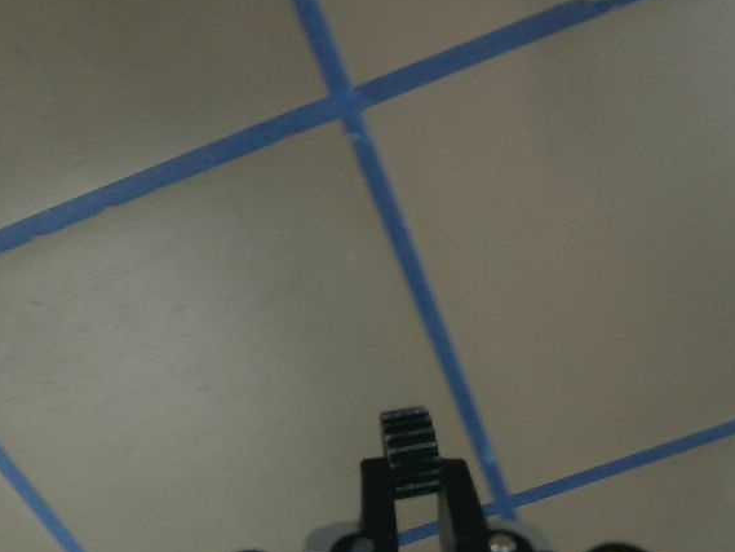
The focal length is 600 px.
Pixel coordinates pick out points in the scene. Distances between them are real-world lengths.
Going straight from pixel 266,242 to pixel 206,438 covers 11.3 centimeters.
As the crow flies, pixel 163,469 to pixel 512,419 is 18.6 centimeters.
Pixel 266,242 appears at a camera distance of 27.1 centimeters.
Measured from the camera, the farther of pixel 322,530 and pixel 176,21 is pixel 322,530.
Pixel 124,188 has a depth from the camera of 25.8 centimeters.
By my estimate, pixel 163,469 is 31.5 centimeters from the camera.
